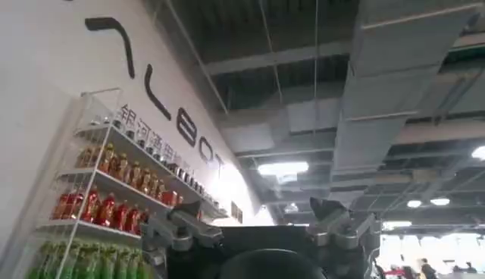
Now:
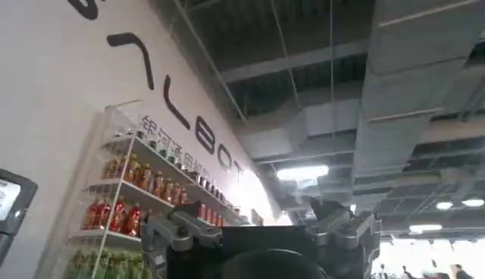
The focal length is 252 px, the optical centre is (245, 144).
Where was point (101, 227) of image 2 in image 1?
[73, 216]
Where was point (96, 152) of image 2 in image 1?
[69, 140]
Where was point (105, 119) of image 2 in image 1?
[81, 106]
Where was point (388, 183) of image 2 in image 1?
[364, 181]
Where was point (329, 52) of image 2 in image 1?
[313, 51]
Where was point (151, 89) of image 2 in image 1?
[132, 77]
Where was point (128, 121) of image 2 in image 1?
[105, 110]
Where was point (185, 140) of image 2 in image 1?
[165, 131]
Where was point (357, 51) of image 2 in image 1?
[340, 51]
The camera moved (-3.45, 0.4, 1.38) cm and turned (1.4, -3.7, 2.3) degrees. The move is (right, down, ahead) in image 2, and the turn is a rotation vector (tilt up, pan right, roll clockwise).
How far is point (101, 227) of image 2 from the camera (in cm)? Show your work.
Same point in image 1: (73, 216)
Lens distortion: small
Corrected for the turn = (73, 216) rotated by (-1.4, 3.7, -2.3) degrees = (98, 226)
Shift in x = 98 − 101 = -3 px, too small to triangulate
Depth by eye ≈ 147.3 cm
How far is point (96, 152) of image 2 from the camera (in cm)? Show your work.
Same point in image 1: (69, 140)
Lens distortion: small
Corrected for the turn = (69, 140) rotated by (-1.4, 3.7, -2.3) degrees = (92, 153)
Shift in x = 92 − 96 = -4 px, too small to triangulate
Depth by eye ≈ 173.6 cm
